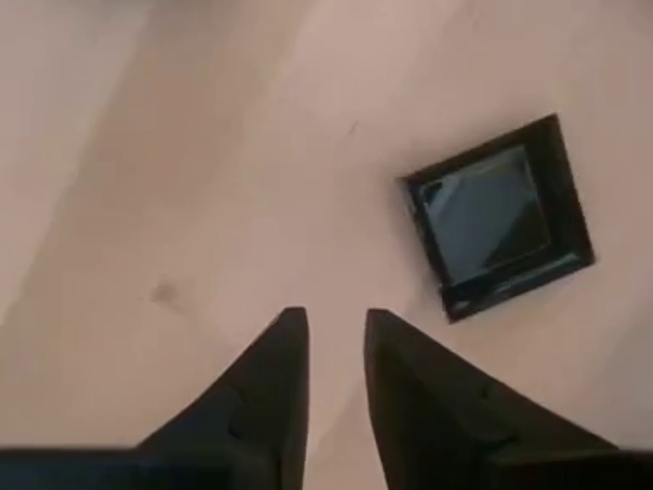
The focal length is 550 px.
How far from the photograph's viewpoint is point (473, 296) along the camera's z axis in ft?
0.75

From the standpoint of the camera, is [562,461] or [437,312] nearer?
[562,461]

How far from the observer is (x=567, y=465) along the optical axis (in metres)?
0.05

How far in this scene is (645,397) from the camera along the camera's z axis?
0.864 ft

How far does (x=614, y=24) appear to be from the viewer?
21.8 centimetres

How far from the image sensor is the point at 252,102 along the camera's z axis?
0.665 ft

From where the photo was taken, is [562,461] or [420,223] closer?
[562,461]

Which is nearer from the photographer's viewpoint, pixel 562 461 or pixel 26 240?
pixel 562 461

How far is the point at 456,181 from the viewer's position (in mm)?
218

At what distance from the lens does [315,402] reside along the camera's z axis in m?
0.24

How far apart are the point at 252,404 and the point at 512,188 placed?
0.18m

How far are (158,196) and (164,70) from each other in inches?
1.80

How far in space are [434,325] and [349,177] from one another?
0.07 m

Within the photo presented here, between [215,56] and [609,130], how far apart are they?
0.16 meters

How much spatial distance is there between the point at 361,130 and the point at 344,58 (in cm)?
2.7

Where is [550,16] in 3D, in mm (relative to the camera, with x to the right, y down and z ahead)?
(82, -85, 213)

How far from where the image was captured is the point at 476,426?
0.06 meters

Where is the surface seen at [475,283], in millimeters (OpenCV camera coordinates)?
(59, 15, 228)

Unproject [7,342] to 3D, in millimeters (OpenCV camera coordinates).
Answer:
(-127, 39, 209)

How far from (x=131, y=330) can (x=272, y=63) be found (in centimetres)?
11.7

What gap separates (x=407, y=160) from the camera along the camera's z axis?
0.715ft
